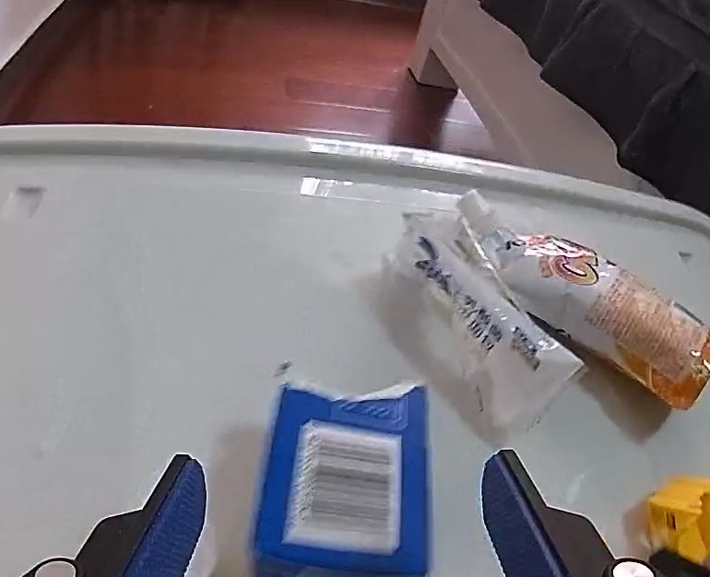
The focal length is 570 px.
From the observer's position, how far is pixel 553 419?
240 mm

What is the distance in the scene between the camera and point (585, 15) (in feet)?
2.111

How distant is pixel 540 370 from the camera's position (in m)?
0.219

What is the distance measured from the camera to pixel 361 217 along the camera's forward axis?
12.41 inches

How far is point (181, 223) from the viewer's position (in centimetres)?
28.0

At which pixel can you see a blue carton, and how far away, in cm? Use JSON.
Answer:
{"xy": [344, 513], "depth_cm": 14.1}

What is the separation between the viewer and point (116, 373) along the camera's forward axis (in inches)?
8.20

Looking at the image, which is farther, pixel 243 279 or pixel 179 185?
pixel 179 185

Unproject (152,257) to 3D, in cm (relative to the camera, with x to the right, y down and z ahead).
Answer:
(-9.6, -1.6, 25.9)

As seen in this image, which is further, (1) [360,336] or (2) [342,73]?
(2) [342,73]

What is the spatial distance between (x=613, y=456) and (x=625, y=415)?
0.029m

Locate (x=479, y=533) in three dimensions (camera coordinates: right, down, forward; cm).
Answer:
(4.6, 9.0, 19.3)

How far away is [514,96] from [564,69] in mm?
261

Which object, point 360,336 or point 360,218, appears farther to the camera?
point 360,218

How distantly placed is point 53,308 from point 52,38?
124.4 cm

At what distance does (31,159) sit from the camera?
292mm

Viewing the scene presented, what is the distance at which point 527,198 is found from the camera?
14.76 inches

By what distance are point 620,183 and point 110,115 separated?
0.915m
